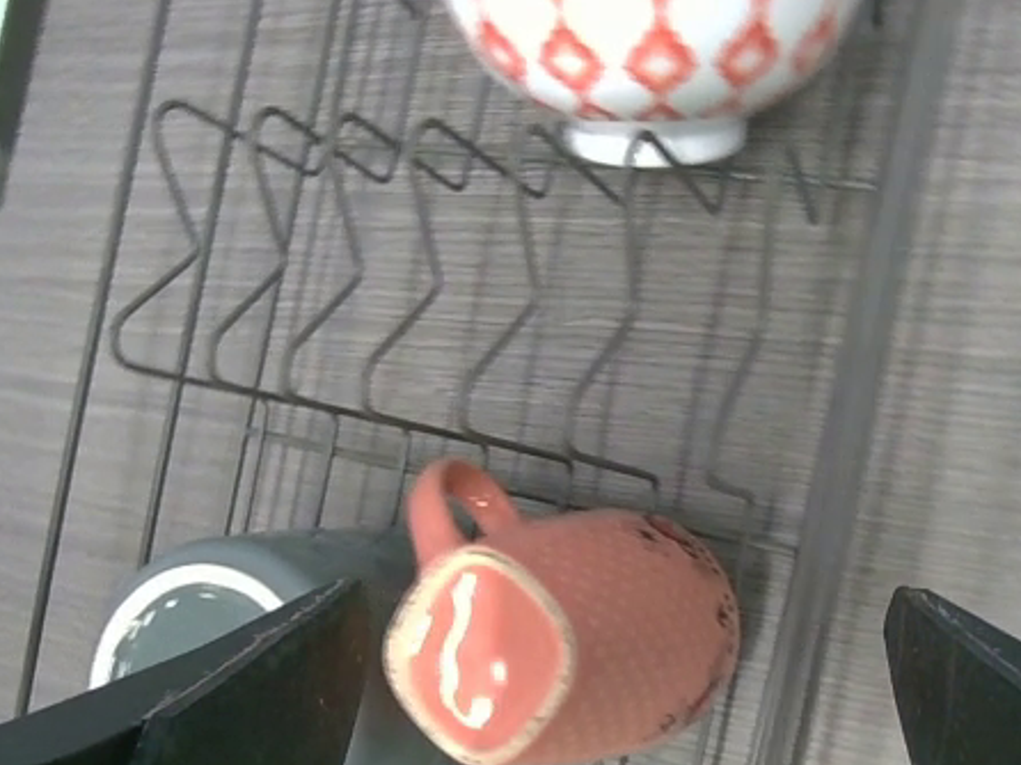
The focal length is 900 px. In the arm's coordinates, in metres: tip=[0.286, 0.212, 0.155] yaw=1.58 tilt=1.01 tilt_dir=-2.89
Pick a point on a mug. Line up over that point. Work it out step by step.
Mug: at (562, 640)
Spot straight below the gripper: (791, 595)
Gap right in the picture ~ -0.025 m
Gap up in the picture ~ -0.009 m
Picture right, in the arm's axes = (cos(yaw), sin(yaw)) = (cos(1.58), sin(1.58)) = (-0.009, 1.000)
Picture up, in the arm's axes = (-sin(yaw), cos(yaw)) = (-1.000, -0.009)
Move = gap right * picture right + gap up * picture up = -0.025 * (-0.009, 1.000) + (-0.009) * (-1.000, -0.009) = (0.009, -0.025) m
Goal = tip + move = (0.286, 0.212) + (0.009, -0.025) = (0.295, 0.187) m
Distance to move = sqrt(0.009**2 + (-0.025)**2) = 0.027 m
Lined up before moving (within 0.02 m)? 0.027 >= 0.02, so no
